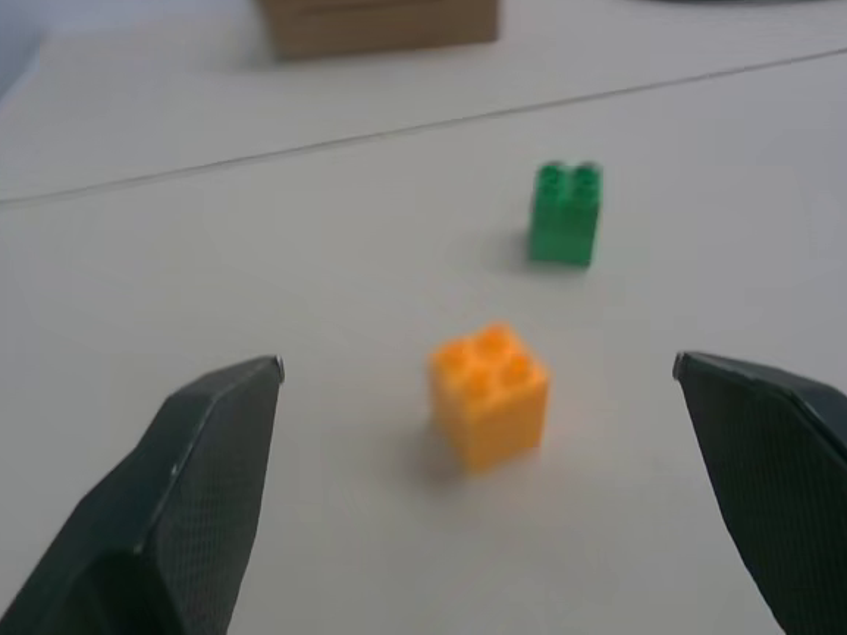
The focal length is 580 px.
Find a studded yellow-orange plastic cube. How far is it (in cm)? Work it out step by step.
Location: (489, 382)
Edges: (465, 337), (515, 456)
Size in the image = √((515 - 465)² + (456 - 337)²) = 129 px
Real size ≈ 4.3 cm
Distance = focal length · real size / size in the image = 580 · 4.3 / 129 = 19.3 cm
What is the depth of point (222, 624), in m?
0.069
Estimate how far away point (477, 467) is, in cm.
18.8
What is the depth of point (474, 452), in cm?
18.4
